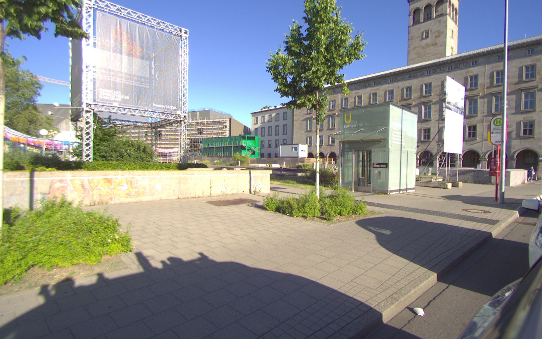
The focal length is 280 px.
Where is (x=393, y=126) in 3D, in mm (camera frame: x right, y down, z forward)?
(5956, -1810, 13291)

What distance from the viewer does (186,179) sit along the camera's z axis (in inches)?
378

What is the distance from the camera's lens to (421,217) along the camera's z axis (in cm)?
751

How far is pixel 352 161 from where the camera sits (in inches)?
581

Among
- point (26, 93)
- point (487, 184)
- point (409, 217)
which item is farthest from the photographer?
point (26, 93)

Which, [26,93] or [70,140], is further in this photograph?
[26,93]

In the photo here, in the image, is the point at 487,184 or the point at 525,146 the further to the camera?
the point at 525,146

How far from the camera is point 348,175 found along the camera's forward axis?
14.9 m

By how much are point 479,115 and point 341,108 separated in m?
45.2

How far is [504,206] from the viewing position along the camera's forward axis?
953cm

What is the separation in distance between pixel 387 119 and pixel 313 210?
27.2 ft

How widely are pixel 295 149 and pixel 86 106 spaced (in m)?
55.2

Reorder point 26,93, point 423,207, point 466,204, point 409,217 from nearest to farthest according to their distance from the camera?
point 409,217
point 423,207
point 466,204
point 26,93

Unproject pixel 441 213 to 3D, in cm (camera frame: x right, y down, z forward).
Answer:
(509, 132, 818)

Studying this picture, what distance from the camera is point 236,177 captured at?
36.2 ft

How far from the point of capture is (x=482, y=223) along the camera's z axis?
6.95 metres

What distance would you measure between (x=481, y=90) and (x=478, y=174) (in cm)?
3099

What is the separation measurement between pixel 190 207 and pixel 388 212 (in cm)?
578

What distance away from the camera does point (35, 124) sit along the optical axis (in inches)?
2367

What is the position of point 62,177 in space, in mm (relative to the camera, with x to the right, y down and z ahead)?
(-5365, 275, 7341)

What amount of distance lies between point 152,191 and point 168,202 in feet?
2.89

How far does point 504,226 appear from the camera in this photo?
7012mm
